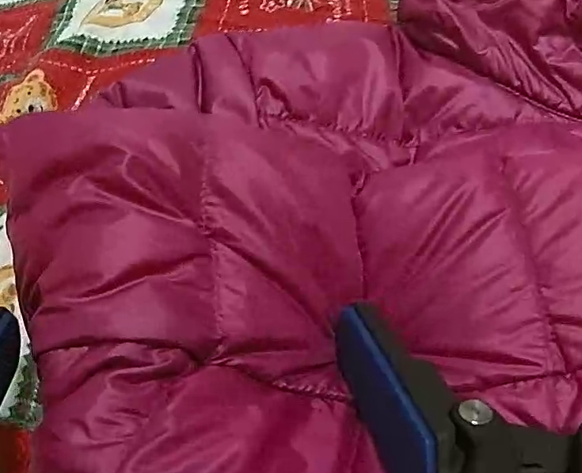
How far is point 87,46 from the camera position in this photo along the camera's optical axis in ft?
0.686

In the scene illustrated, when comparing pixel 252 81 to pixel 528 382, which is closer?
pixel 528 382

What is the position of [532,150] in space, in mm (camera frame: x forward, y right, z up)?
(144, 81, 25)

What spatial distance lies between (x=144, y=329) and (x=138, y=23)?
0.184 metres

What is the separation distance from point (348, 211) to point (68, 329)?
2.96 inches

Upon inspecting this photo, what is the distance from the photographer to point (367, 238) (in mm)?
127

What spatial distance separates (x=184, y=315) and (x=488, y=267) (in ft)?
0.250

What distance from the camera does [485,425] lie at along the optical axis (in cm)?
7.7

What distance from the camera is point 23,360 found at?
0.383ft

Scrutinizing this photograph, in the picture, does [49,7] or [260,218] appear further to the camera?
[49,7]

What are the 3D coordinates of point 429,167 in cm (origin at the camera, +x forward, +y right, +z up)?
(14.0, 4.2, 1.9)

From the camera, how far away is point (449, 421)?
79 mm

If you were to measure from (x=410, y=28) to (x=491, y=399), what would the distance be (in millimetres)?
139

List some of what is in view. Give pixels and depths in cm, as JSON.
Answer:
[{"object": "magenta puffer jacket", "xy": [448, 238], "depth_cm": 12.5}]

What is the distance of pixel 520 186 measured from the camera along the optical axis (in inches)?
5.35

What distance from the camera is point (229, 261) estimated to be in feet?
0.360

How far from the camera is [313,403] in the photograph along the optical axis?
3.93 inches

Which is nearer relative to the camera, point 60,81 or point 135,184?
point 135,184
